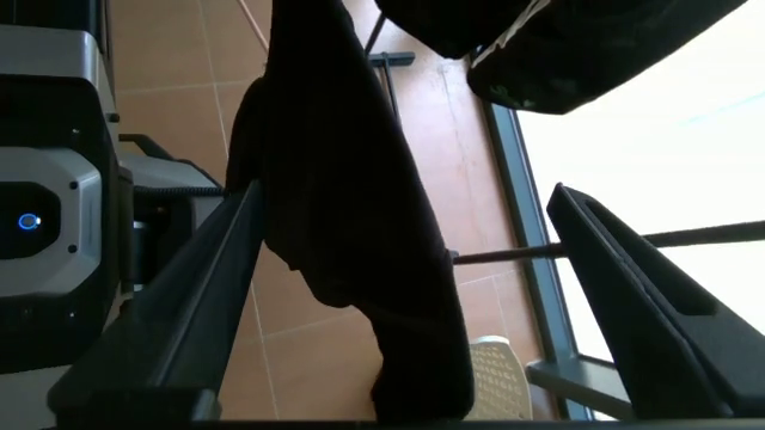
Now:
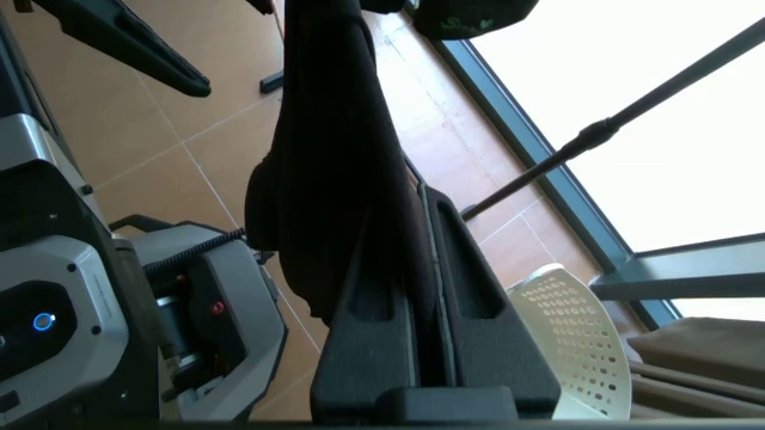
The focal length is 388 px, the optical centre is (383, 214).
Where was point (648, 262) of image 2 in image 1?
[587, 366]
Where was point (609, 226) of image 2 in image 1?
[567, 320]
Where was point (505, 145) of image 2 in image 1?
[505, 208]
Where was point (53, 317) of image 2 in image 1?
[38, 220]
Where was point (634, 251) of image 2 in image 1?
[579, 351]
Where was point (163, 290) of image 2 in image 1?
[141, 216]
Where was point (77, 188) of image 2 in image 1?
[106, 113]
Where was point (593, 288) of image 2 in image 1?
[528, 370]
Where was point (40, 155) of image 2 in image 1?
[86, 75]
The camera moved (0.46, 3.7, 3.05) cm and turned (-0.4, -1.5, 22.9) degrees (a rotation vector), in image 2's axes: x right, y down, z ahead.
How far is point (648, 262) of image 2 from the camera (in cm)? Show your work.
Match in image 1: (587, 366)
Lens distortion: small
With the camera's turn undone = (587, 366) rotated by (0.4, 1.5, -22.9) degrees = (643, 271)
Parallax in y = 271 − 262 = 9 px, too small to triangulate
Depth ≈ 126.7 cm
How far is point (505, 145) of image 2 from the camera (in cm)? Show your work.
Match in image 1: (505, 208)
Lens distortion: small
With the camera's turn undone = (505, 208) rotated by (0.4, 1.5, -22.9) degrees = (503, 156)
Parallax in y = 156 − 145 = 11 px
Pixels from centre = 156 − 214 = -58 px
Depth = (focal length × move down − pixels from centre × move ahead) ÷ parallax = (388 × 3.7 − (-58) × 3.05) ÷ 11 = (1435.6 − (-176.9)) ÷ 11 = 1612.5 ÷ 11 = 146.6 cm
